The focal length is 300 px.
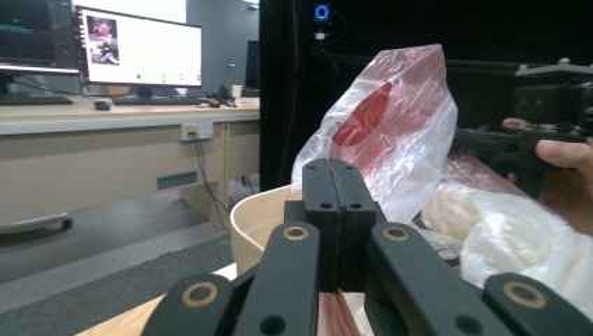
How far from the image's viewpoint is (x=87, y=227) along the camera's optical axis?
1747mm

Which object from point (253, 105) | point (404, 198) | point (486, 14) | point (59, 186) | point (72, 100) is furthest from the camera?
point (253, 105)

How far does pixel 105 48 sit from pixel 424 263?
1.860 meters

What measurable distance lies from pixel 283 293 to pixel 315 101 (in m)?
1.574

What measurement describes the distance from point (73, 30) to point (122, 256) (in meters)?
1.120

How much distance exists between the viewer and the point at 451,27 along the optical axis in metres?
1.119

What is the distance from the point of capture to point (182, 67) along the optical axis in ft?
5.810

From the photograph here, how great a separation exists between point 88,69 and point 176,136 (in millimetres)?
547

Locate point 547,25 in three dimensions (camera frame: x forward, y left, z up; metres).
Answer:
(0.937, -0.777, 0.442)

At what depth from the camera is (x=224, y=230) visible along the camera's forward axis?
1871 millimetres

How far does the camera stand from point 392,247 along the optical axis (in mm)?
69

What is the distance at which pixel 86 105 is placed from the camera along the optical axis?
137.9 centimetres

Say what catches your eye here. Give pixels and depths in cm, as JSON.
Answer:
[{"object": "bag", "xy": [397, 118], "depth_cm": 18.9}, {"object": "beige round container", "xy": [255, 216], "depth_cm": 19.9}]

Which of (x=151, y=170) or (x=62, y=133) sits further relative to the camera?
(x=151, y=170)

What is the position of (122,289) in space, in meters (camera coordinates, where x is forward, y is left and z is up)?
(1.328, 0.772, -0.533)

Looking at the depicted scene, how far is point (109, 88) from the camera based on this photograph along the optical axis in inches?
66.02

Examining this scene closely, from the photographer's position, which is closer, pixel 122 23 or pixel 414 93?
pixel 414 93

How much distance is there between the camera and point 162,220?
191.0 centimetres
